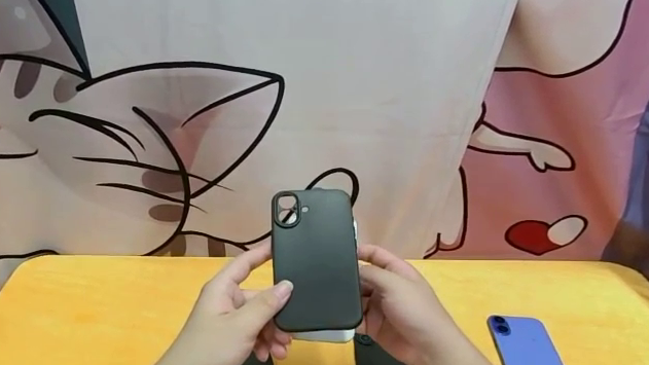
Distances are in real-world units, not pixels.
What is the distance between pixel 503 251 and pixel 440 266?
0.104 m

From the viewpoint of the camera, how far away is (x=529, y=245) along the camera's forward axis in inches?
32.53

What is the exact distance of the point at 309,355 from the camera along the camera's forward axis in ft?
1.977

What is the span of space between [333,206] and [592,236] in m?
0.568

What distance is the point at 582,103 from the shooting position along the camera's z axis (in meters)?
0.678

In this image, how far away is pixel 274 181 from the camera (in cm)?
72.3

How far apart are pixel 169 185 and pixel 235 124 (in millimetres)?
153

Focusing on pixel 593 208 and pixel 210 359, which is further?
pixel 593 208

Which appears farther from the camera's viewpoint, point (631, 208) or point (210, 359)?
point (631, 208)

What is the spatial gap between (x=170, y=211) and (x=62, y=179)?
6.82 inches

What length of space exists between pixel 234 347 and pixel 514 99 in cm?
52.2

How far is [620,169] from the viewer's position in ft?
2.410

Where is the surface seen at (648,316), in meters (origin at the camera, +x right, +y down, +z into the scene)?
(0.445, 0.210, 0.727)

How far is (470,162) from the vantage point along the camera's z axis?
734mm

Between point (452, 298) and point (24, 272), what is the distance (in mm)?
684

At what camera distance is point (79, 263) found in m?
0.753

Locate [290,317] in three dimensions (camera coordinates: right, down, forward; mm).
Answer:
(-27, 123, 388)

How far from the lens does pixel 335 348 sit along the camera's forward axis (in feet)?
1.999

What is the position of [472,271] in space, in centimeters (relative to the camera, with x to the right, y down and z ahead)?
(23.4, 15.9, 80.4)

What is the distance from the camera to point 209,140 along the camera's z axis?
2.215 ft
